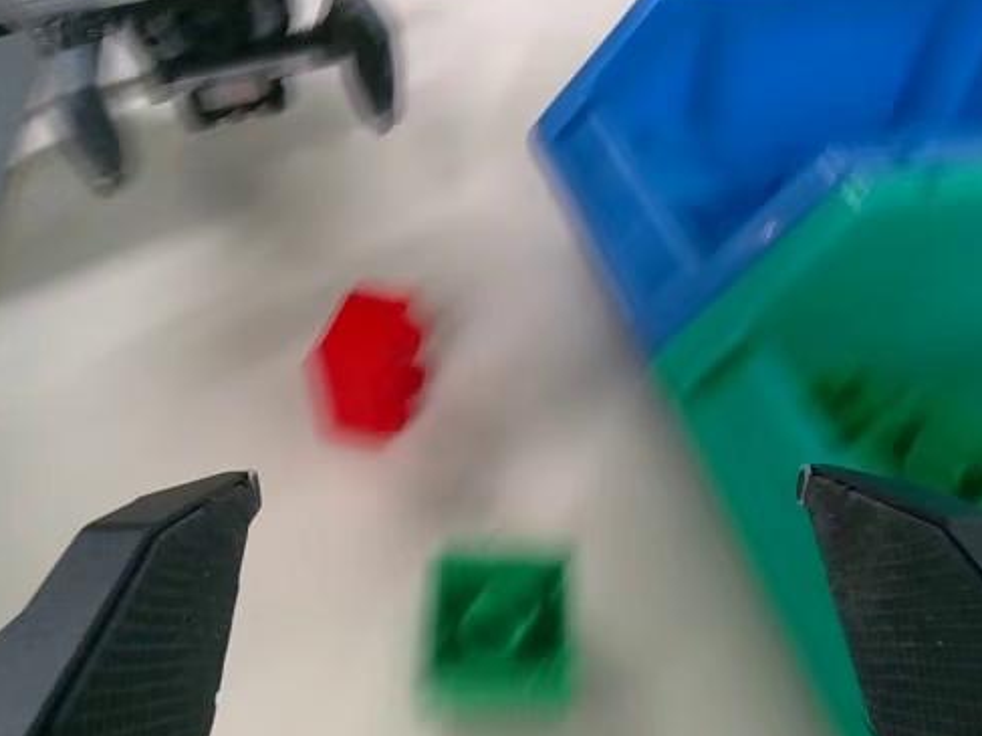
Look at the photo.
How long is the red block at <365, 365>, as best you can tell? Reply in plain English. End to end, the red block at <365, 365> spans about 4.3 cm.
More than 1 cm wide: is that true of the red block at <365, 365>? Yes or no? Yes
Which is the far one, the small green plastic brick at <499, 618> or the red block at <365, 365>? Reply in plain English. From the camera's viewpoint, the farther of the small green plastic brick at <499, 618> and the red block at <365, 365> is the red block.
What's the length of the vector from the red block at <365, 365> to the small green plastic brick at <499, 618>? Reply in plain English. Measured in 3D, the distance from the red block at <365, 365> to the small green plastic brick at <499, 618> is 7.7 cm.
